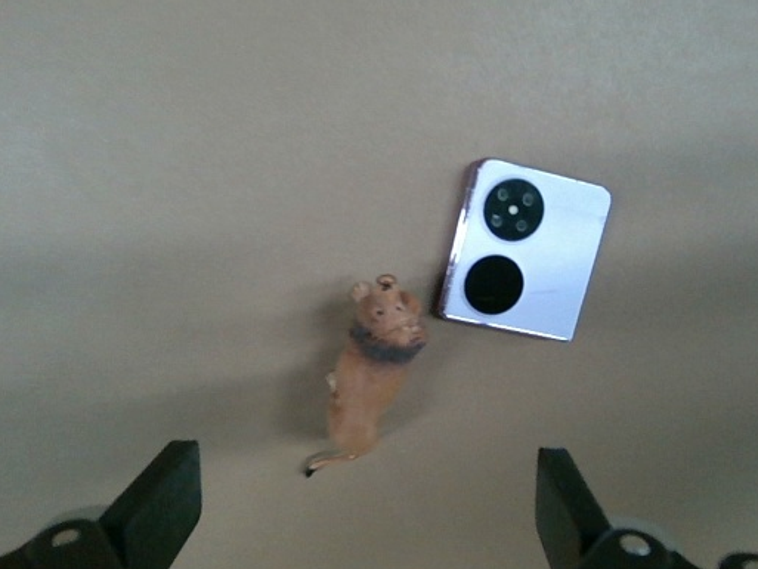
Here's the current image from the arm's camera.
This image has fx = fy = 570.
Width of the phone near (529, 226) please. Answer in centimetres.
roughly 7.5 cm
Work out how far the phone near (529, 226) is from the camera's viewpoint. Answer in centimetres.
roughly 29.1 cm
